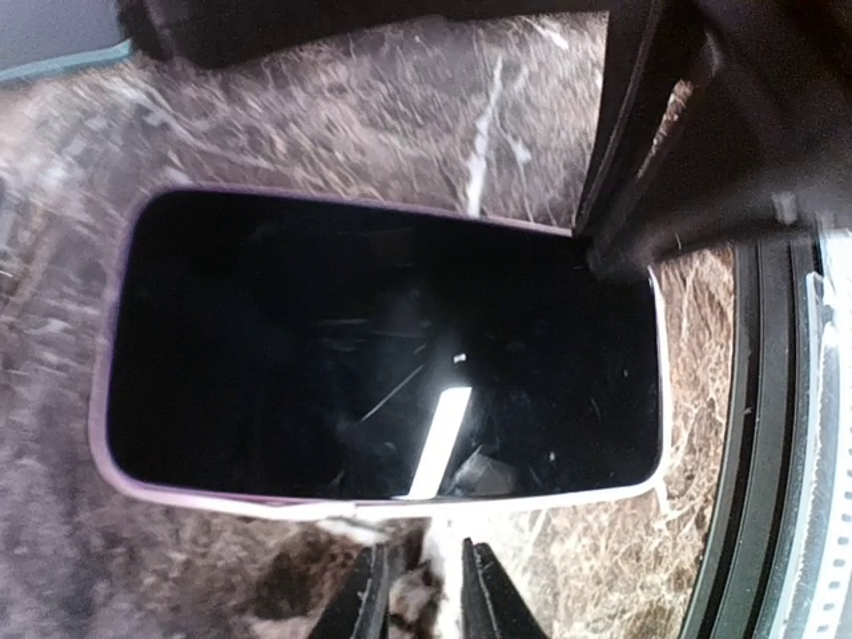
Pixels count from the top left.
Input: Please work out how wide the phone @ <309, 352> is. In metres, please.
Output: 0.071 metres
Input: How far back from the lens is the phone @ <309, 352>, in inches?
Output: 3.9 inches
